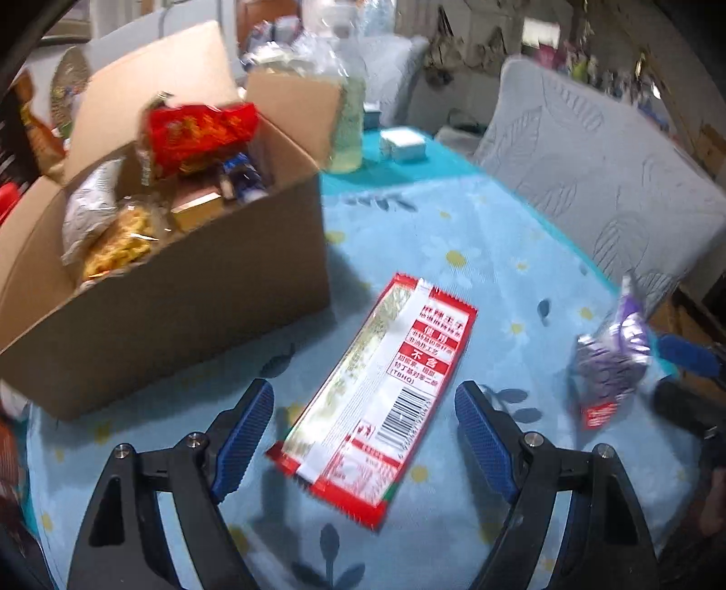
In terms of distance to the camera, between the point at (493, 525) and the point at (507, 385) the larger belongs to the point at (507, 385).
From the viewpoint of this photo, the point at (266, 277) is 120 mm away.
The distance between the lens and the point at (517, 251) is 205 mm.
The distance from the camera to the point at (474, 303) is 171 mm.
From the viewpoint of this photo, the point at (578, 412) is 122 mm away.
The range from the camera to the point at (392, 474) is 108 mm.
